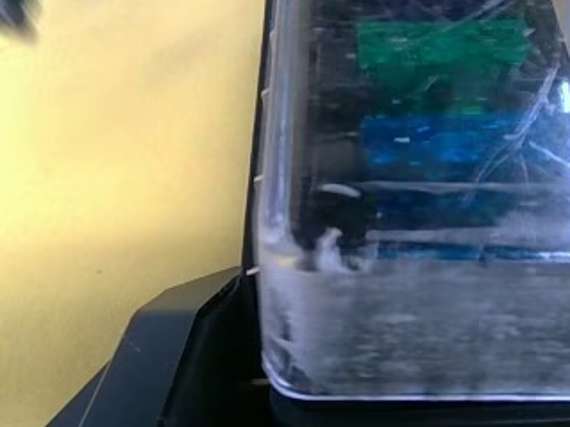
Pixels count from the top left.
i need the depth for the spot at pixel 569,317
(Unit: inches) Answer in JSON. -> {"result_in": 2.3}
i need the depth for the spot at pixel 390,13
(Unit: inches) Answer in JSON. -> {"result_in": 3.1}
i need the depth for the small fuses near 440,54
(Unit: inches) Answer in JSON. -> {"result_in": 2.8}
i need the depth for the spot at pixel 281,97
(Unit: inches) Answer in JSON. -> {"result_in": 2.8}
i need the depth for the spot at pixel 511,422
(Unit: inches) Answer in JSON. -> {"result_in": 2.6}
i need the depth for the spot at pixel 186,411
(Unit: inches) Answer in JSON. -> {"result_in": 2.6}
Distance, the small fuses near 440,54 to the spot at pixel 152,97? (Unit: inches) Answer in JSON. -> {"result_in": 3.0}
Estimate the real-world distance between the spot at pixel 569,317 and the spot at pixel 186,411. (Unit: inches) Answer in JSON. -> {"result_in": 1.4}
